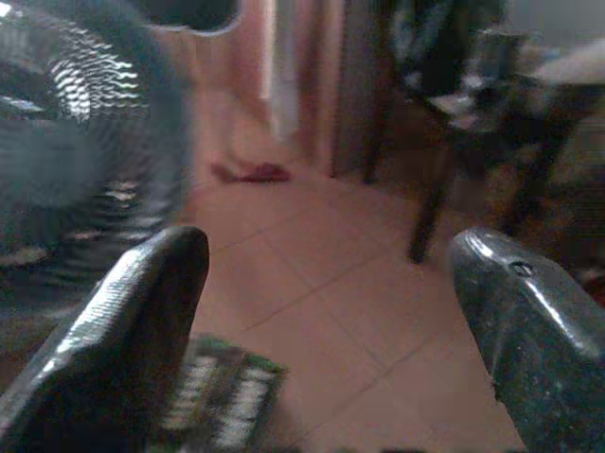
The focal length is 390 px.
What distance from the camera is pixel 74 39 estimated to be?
28.0 centimetres

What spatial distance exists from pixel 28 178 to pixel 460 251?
0.949ft

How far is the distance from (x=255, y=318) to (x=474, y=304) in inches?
34.28

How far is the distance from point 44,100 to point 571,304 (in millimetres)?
320

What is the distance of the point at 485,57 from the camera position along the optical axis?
76.9 centimetres

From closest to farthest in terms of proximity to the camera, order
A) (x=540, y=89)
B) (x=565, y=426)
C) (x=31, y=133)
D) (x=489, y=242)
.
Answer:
(x=565, y=426) → (x=489, y=242) → (x=31, y=133) → (x=540, y=89)

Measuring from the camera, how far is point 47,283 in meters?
0.299

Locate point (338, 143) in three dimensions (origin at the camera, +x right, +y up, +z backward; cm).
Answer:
(11.6, 26.9, -125.1)

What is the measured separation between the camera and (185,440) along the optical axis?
0.597m

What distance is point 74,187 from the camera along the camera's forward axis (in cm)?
29.1

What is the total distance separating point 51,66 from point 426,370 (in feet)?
2.816

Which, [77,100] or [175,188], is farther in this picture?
[175,188]

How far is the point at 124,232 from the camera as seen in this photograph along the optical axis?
1.103 ft

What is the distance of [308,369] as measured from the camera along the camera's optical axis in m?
0.847

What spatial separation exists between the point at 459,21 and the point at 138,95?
2.793ft

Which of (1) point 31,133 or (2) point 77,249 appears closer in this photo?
(1) point 31,133

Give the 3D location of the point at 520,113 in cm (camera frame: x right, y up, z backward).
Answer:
(50.5, 26.2, -88.9)

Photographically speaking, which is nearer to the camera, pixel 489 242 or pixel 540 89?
pixel 489 242

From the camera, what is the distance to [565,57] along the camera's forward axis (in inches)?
35.24

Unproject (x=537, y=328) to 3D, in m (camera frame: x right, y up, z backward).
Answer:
(0.040, -0.017, -0.065)

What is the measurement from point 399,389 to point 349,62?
0.853 meters

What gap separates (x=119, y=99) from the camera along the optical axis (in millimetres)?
307

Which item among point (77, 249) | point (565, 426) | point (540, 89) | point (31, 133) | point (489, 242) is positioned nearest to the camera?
point (565, 426)
